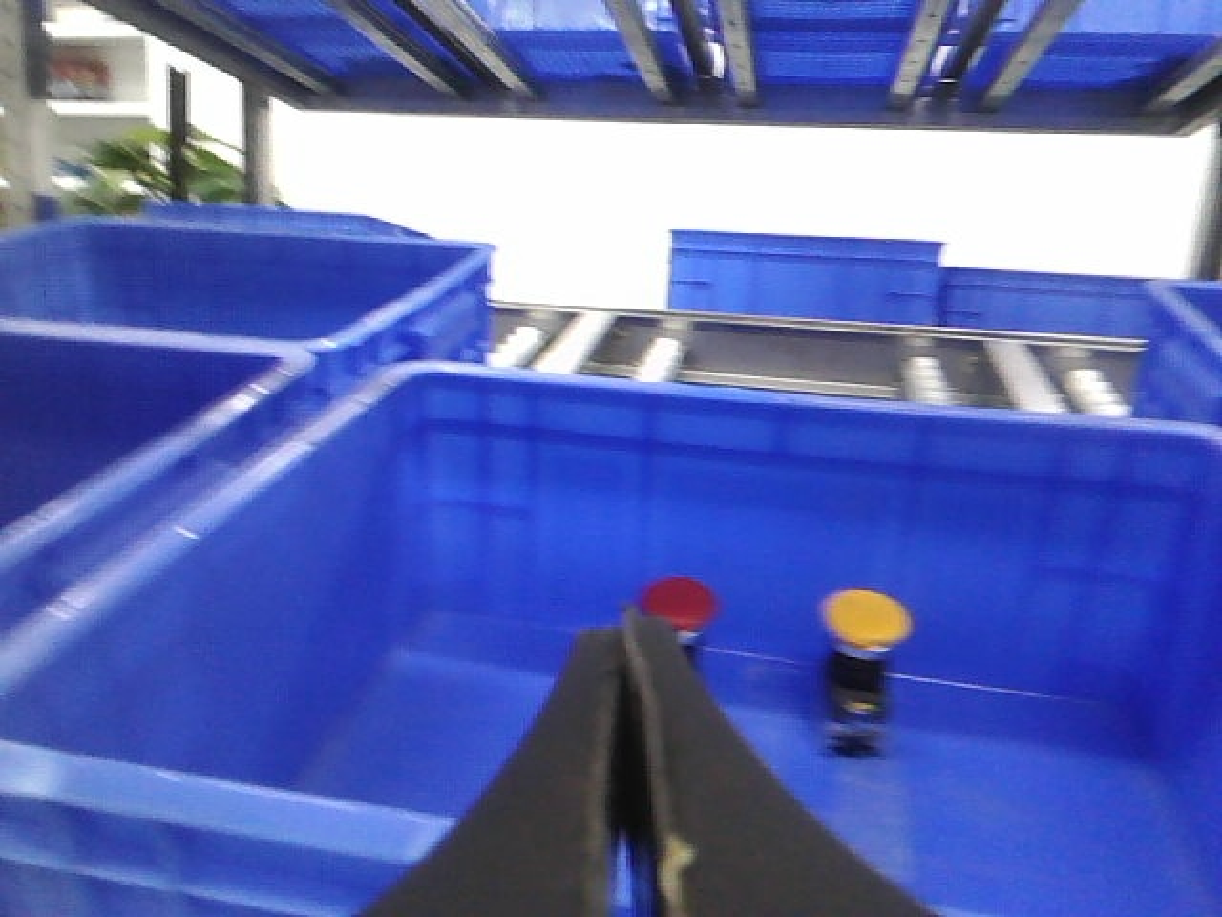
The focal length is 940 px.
Q1. Does the yellow button measure wider than 9 centimetres?
[1] No
[2] Yes
A1. 1

Q2. In the wrist camera image, which vertical direction is the yellow button from the roller conveyor? Select down or up.
[1] up
[2] down
A2. 2

Q3. Identify the direction, left or right, in which the yellow button must move to be horizontally centred in the picture.
[1] right
[2] left
A3. 2

Q4. hey, quick one: if someone slid the roller conveyor over to the yellow button, would it be getting closer to the camera or farther from it?
[1] closer
[2] farther
A4. 1

